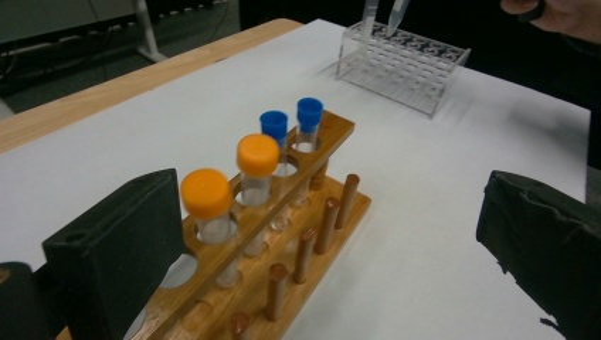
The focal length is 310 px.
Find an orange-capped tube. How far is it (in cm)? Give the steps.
Pixel: (206, 191)
Opposite edges: (189, 211), (232, 199)
Apparent span = sqrt((232 - 189)**2 + (211 - 199)**2) = 45 px
True span ~ 1.9 cm
Depth = focal length * true span / apparent span = 310 * 1.9 / 45 = 13.1 cm
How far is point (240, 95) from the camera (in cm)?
41.6
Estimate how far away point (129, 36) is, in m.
1.881
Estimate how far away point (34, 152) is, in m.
0.311
